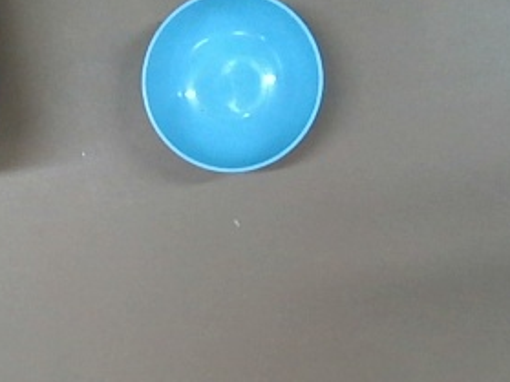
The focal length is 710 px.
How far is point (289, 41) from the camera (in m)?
0.542
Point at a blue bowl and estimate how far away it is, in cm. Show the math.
Pixel: (231, 64)
Endpoints: (143, 80), (322, 80)
Size in the image = 322 - 143 = 179 px
Physical size ≈ 13.7 cm
Depth = focal length · physical size / size in the image = 710 · 13.7 / 179 = 54.3 cm
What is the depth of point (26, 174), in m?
0.599
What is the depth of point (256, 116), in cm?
56.3
